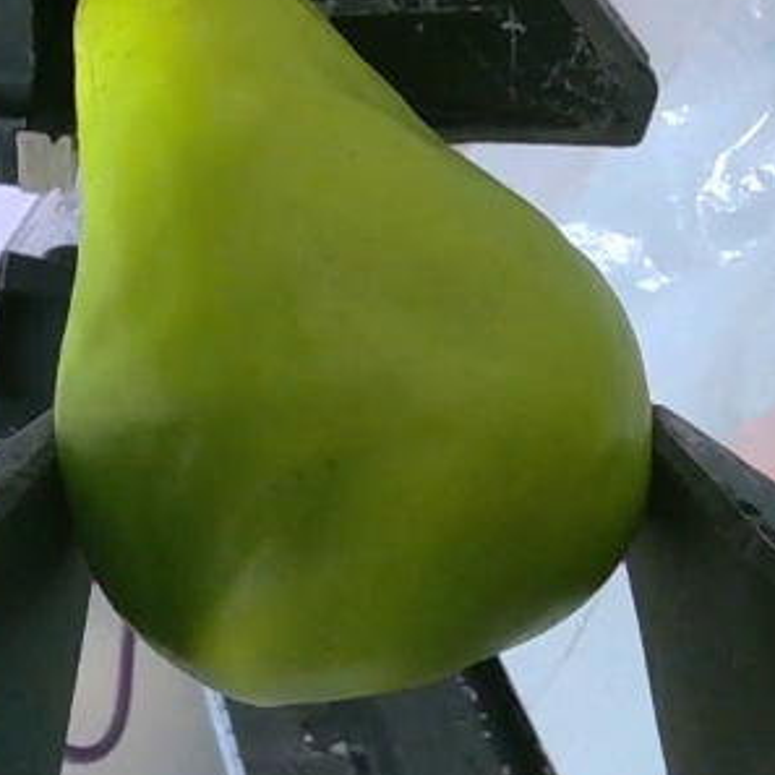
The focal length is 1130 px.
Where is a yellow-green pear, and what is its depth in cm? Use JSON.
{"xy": [356, 403], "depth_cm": 10.2}
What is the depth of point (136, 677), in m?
0.534
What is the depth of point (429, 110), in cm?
17.4
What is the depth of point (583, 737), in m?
0.356
